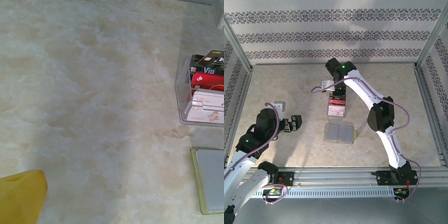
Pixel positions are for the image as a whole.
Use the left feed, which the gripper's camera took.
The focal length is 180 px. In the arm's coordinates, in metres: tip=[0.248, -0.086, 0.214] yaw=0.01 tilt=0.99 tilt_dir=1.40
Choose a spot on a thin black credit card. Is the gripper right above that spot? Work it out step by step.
Thin black credit card: at (214, 58)
Where the gripper would land: (100, 203)
Error right in the picture ≈ 0.167 m
Error up in the picture ≈ 0.229 m
Picture right, in the arm's axes = (cos(yaw), sin(yaw)) = (cos(0.01), sin(0.01)) = (1.000, 0.010)
Picture up, in the arm's axes = (-sin(yaw), cos(yaw)) = (-0.010, 1.000)
Move = error right × picture right + error up × picture up = 0.167 × (1.000, 0.010) + 0.229 × (-0.010, 1.000) = (0.165, 0.231) m
Goal = tip + move = (0.248, -0.086) + (0.165, 0.231) = (0.413, 0.145) m
Distance to move = √(0.165² + 0.231²) = 0.284 m
Lined up (within 0.02 m)? 0.284 ≥ 0.02, so no
